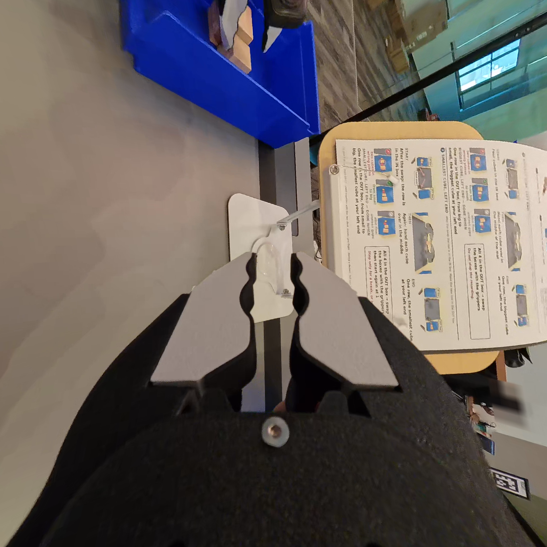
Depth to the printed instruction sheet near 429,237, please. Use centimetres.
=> Approximately 30.7 centimetres.
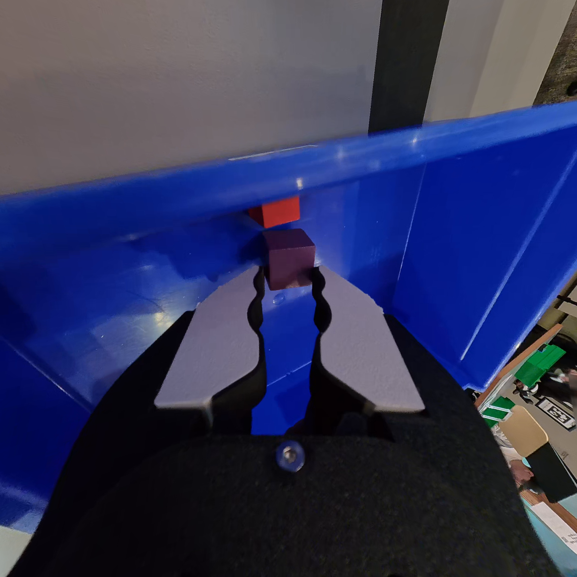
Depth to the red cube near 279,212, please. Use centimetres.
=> Approximately 11.8 centimetres.
